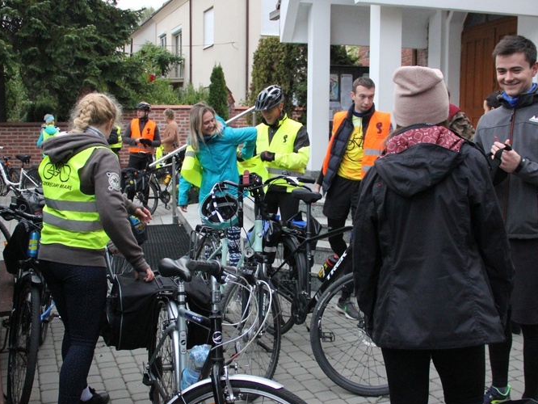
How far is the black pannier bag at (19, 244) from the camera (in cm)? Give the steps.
Edges: (30, 225), (6, 269)
Physical size ~ 33.5 cm
Size in pixels = sqrt((30 - 6)**2 + (269 - 225)**2) = 50 px
Focal length ~ 620 px
Depth = focal length * physical size / size in pixels = 620 * 33.5 / 50 = 415.4 cm
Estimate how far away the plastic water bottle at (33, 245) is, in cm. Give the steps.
Edges: (35, 229), (31, 258)
Physical size ~ 19.1 cm
Size in pixels = sqrt((35 - 31)**2 + (258 - 229)**2) = 29 px
Depth = focal length * physical size / size in pixels = 620 * 19.1 / 29 = 408.3 cm
